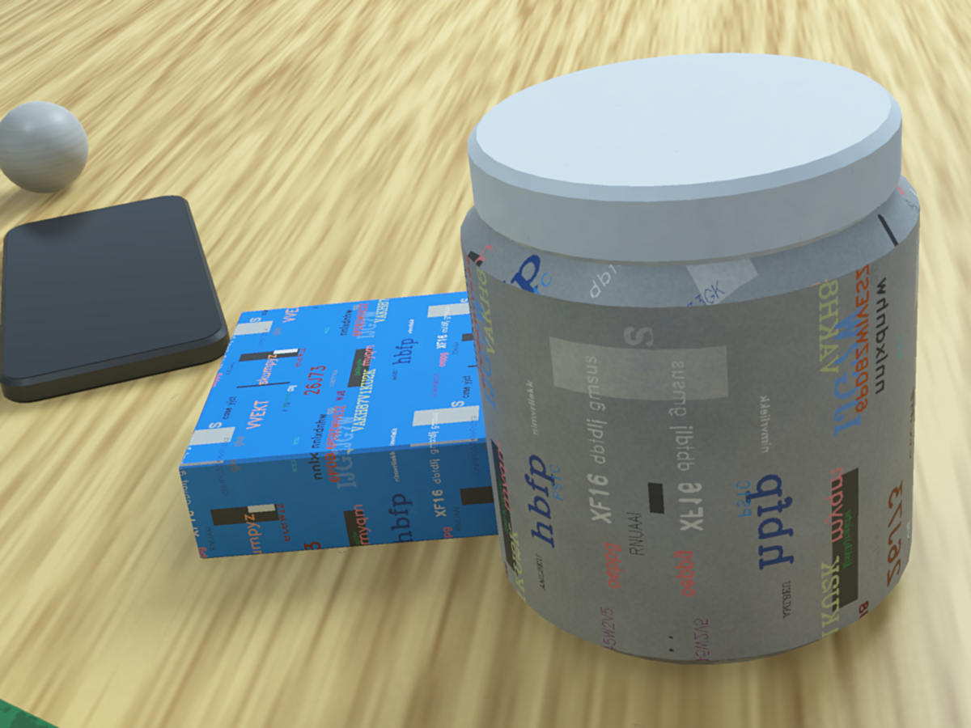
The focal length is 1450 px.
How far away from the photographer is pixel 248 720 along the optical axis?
29.1 centimetres

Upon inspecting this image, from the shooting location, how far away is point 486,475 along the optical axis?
33.1cm

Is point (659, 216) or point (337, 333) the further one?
point (337, 333)

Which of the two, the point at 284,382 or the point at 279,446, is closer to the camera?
the point at 279,446

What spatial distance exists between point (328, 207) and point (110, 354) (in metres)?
0.138

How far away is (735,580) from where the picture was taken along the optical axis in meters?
0.273

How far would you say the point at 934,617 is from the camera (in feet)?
0.969

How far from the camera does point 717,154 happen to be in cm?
25.4

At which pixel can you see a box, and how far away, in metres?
(342, 430), 0.338 metres

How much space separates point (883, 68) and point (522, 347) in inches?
16.13

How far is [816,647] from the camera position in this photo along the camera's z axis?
11.46 inches

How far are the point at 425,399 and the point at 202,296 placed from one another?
143 mm

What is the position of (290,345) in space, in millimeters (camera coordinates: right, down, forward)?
(-51, -5, 382)

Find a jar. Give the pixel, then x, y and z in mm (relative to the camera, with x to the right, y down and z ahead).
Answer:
[697,349], at (37, -2, 251)

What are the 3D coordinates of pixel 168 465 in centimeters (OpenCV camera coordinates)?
(-8.4, 2.7, 38.7)

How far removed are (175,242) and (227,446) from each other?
0.190 meters

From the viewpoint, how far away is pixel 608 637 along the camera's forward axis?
28.8 cm

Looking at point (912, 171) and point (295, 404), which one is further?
point (912, 171)

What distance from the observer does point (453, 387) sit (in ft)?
1.152
